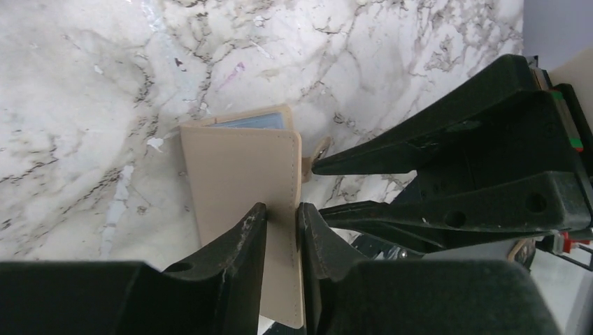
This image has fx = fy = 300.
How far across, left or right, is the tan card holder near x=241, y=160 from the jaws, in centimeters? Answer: That's 2.1 cm to the left.
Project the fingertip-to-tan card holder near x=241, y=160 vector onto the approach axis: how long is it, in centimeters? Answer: Looks like 1.9 cm.
